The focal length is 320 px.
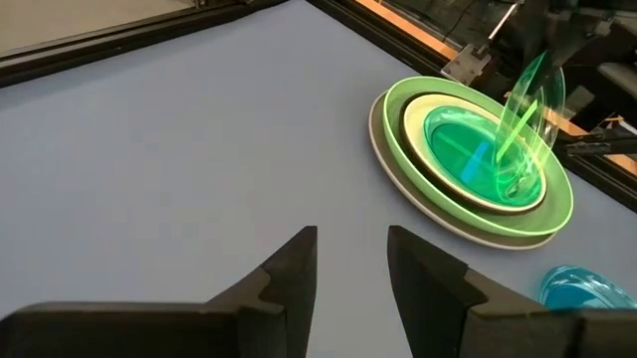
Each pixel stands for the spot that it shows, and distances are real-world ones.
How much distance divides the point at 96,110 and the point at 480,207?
1.278ft

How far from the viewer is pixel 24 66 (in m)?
0.294

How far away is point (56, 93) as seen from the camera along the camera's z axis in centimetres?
30.0

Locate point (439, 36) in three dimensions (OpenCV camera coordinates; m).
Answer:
(0.242, -0.301, 0.657)

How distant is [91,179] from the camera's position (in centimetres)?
25.9

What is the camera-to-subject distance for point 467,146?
415mm

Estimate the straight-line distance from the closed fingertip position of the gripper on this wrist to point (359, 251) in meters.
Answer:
0.189

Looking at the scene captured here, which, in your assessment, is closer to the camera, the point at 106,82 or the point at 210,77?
the point at 106,82

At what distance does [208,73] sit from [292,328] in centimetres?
38.0

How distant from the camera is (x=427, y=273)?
0.074 meters

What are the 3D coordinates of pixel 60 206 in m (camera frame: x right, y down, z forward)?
(-0.196, 0.018, 0.240)

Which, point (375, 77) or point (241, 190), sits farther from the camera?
point (375, 77)

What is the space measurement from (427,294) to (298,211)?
0.753ft

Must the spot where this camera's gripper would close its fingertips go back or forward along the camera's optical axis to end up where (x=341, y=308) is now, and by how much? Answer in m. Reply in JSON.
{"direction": "forward", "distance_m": 0.145}

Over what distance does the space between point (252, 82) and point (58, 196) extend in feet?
0.771

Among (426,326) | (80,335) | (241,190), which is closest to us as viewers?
(80,335)

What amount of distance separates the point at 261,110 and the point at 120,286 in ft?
0.740

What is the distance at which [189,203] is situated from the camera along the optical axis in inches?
10.71

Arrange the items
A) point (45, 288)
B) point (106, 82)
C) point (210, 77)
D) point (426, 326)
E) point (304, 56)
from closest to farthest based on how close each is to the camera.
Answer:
point (426, 326)
point (45, 288)
point (106, 82)
point (210, 77)
point (304, 56)

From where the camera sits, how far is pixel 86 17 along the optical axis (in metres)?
0.379

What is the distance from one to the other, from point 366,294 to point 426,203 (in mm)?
118

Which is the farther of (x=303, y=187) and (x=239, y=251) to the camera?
(x=303, y=187)

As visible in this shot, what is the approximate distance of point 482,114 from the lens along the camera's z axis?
0.449m

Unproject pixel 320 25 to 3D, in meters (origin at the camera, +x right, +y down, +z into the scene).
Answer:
(-0.001, -0.267, 0.544)

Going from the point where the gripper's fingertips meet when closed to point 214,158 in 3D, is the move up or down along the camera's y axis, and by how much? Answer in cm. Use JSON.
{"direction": "up", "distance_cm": 4.2}

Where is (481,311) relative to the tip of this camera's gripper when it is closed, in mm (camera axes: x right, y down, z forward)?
(18, 4, -54)

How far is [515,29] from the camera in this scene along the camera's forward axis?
0.443 meters
